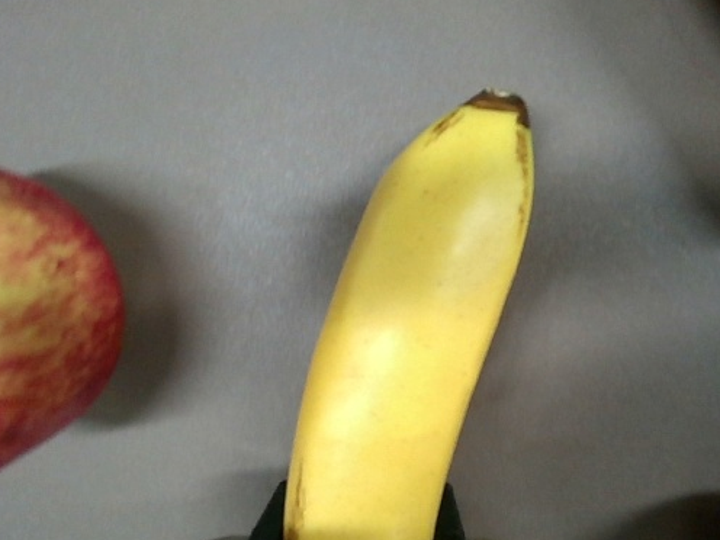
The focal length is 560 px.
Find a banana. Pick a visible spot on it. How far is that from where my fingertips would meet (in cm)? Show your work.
Where the fingertips would meet: pixel (364, 533), depth ≈ 16.4 cm
Banana: pixel (434, 250), depth ≈ 11.2 cm
Forward = object depth - fingertip depth = 11.2 - 16.4 = -5.2 cm
Right of the fingertips ≈ 1.7 cm
Down from the fingertips ≈ -7.6 cm
Straight-line distance = sqrt(forward^2 + right^2 + down^2) = sqrt((-5.2)^2 + 1.7^2 + (-7.6)^2) = 9.4 cm
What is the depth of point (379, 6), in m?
0.140
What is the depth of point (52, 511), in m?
0.166
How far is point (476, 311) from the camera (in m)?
0.116
